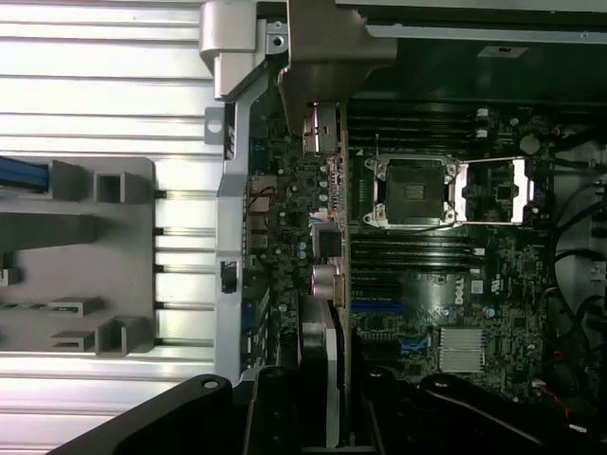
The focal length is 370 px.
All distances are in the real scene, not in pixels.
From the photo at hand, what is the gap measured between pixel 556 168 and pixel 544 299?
0.445ft

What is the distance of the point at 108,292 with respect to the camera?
39.5 cm

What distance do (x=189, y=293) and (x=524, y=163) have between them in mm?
349

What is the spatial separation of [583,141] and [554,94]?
0.079 meters

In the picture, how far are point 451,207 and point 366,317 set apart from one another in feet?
0.459

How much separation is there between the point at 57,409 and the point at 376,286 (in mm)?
371

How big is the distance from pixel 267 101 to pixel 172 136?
149 mm

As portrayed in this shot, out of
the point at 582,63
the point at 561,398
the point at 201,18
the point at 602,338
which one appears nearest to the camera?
the point at 201,18

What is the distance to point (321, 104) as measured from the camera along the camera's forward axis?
119mm

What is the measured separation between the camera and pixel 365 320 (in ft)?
1.249

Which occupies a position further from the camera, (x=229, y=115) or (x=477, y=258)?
(x=477, y=258)

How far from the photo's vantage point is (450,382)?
0.102 metres

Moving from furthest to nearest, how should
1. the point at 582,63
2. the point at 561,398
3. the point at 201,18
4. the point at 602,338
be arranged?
the point at 561,398 → the point at 602,338 → the point at 582,63 → the point at 201,18

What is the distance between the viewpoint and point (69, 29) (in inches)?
15.49

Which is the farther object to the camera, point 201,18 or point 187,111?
point 187,111

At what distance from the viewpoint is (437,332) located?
37.9cm

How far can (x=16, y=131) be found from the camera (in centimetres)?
39.7

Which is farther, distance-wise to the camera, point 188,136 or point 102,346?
point 188,136

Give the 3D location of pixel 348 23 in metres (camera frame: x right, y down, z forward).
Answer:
(0.011, -0.052, 0.092)

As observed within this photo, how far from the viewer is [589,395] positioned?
0.366 metres

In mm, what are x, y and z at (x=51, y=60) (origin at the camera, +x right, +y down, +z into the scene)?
(-268, -184, 395)

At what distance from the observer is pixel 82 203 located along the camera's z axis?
392 millimetres

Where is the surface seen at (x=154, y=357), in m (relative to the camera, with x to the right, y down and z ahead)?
(-0.161, 0.136, 0.402)
